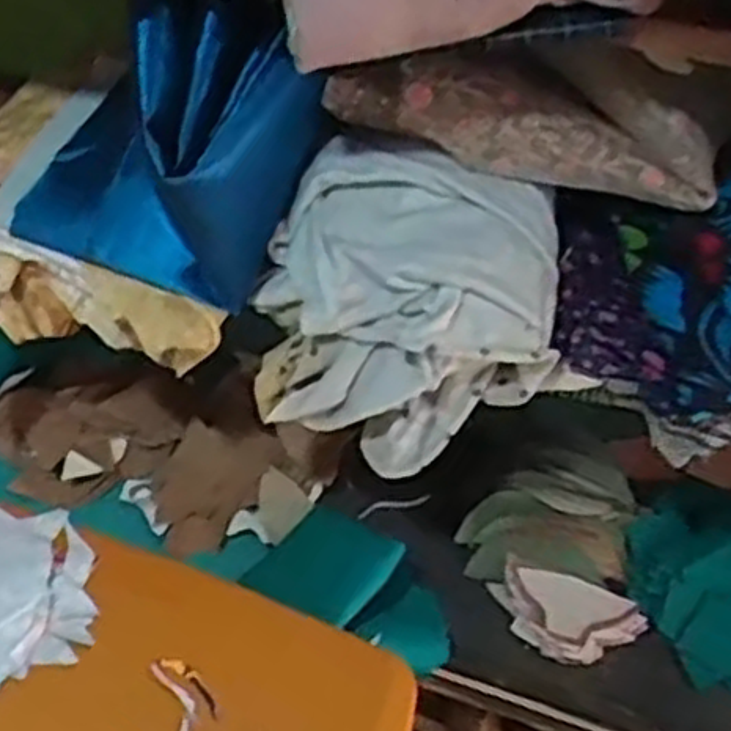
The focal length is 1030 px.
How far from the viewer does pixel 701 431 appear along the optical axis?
2.224 feet

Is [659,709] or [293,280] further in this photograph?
[659,709]

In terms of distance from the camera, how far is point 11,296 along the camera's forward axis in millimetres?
743

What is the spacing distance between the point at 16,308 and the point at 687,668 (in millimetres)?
585

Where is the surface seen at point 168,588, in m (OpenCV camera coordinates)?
(-0.141, 0.159, 0.717)

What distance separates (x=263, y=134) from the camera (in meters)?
0.627

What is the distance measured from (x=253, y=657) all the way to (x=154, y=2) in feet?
1.467

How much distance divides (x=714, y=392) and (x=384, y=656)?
274 mm

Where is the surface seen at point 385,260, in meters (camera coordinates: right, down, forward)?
(0.010, -0.066, 0.657)

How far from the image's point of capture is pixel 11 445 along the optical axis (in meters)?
0.910

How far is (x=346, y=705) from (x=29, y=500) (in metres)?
0.355

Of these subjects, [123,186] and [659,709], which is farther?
[659,709]

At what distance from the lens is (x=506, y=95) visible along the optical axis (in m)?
0.677

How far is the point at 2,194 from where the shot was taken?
709mm

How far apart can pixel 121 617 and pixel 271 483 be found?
0.229 meters

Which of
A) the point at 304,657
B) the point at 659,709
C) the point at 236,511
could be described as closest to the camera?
the point at 304,657

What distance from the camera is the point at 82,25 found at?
0.863m

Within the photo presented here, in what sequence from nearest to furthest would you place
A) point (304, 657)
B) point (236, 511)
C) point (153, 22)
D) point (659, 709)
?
1. point (153, 22)
2. point (304, 657)
3. point (659, 709)
4. point (236, 511)

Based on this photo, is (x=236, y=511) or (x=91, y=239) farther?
(x=236, y=511)

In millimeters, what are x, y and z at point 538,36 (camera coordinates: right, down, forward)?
(92, -182, 591)

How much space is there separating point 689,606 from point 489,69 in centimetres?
45.6

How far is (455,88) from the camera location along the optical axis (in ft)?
2.200

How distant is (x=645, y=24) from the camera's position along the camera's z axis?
591 mm
